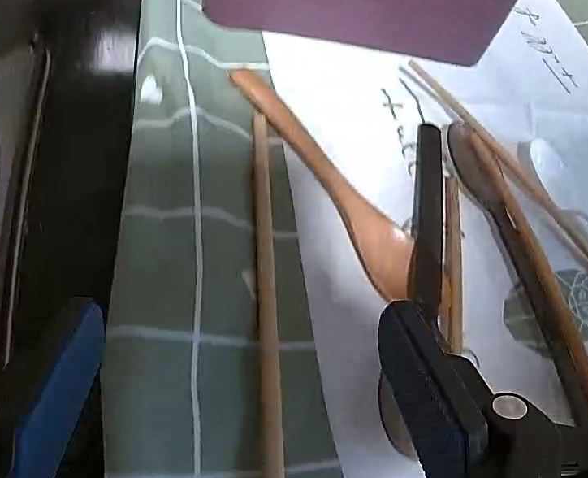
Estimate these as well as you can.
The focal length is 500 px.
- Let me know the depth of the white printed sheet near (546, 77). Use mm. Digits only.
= 313
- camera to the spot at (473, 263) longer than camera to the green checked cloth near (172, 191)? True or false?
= True
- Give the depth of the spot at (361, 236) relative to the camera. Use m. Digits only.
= 0.209
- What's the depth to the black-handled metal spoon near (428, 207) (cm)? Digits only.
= 22.5
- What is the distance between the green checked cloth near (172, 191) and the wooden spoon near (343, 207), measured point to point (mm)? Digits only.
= 74
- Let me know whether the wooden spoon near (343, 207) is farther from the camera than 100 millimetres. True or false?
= True
